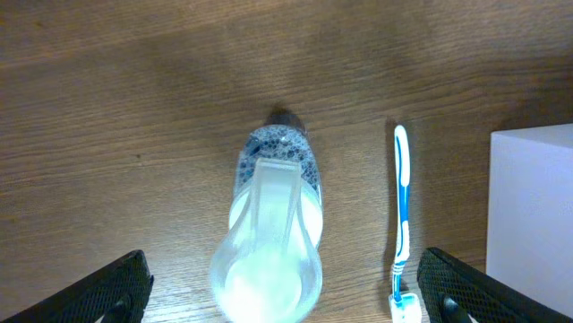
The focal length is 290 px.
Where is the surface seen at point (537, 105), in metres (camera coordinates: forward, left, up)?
(0.228, -0.198, 0.045)

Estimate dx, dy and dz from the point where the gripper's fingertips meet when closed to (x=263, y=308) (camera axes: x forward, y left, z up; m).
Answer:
(-0.010, 0.006, -0.010)

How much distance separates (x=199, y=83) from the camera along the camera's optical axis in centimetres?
23.9

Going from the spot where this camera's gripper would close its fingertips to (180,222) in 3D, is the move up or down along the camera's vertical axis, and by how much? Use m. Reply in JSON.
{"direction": "down", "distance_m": 0.022}

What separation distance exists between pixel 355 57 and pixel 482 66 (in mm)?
98

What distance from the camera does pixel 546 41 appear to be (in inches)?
8.58

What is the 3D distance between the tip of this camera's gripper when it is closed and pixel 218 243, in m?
0.19

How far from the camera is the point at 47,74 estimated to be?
0.804 ft

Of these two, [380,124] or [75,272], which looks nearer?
[380,124]

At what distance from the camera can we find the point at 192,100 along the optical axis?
0.24m

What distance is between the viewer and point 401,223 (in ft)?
0.81

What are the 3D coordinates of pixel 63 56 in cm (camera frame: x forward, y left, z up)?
(24.1, 18.8, 8.8)

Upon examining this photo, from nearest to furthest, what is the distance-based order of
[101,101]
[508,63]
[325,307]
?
[508,63] < [101,101] < [325,307]

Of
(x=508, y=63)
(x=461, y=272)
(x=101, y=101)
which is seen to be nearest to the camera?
(x=461, y=272)

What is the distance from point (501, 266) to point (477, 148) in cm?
9.9

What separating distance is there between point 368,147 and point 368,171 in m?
0.02

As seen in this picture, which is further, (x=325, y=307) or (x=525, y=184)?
(x=325, y=307)

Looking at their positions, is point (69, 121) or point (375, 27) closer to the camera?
point (375, 27)

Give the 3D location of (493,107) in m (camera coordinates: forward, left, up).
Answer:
(0.230, -0.165, 0.043)

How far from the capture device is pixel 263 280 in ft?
0.28

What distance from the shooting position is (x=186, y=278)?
11.02 inches

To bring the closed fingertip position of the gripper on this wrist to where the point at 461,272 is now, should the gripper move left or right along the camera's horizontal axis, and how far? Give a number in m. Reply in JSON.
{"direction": "right", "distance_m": 0.046}

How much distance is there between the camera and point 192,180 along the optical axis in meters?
0.26

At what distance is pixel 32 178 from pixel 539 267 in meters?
0.42

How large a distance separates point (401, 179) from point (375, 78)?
8.4cm

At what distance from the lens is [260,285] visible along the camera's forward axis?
0.08 m

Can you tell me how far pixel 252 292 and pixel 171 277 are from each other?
0.23 meters
